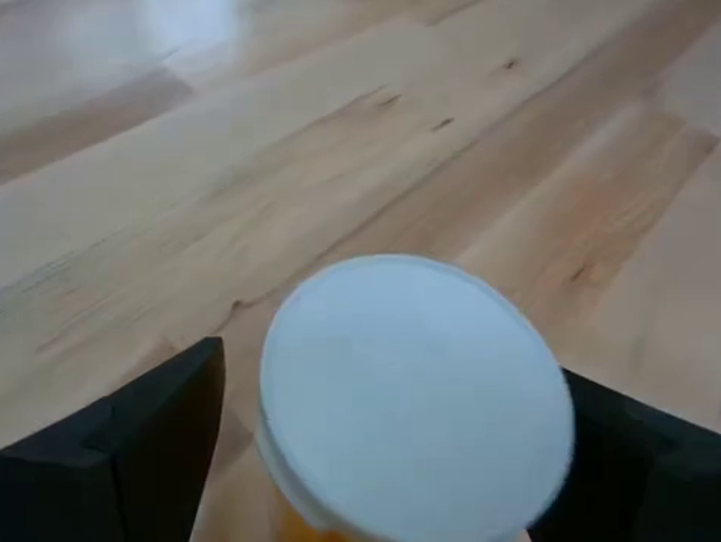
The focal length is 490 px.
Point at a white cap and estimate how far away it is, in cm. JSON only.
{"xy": [414, 393], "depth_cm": 7.1}
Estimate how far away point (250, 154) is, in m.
0.199
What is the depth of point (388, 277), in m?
0.080
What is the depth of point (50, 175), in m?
0.181
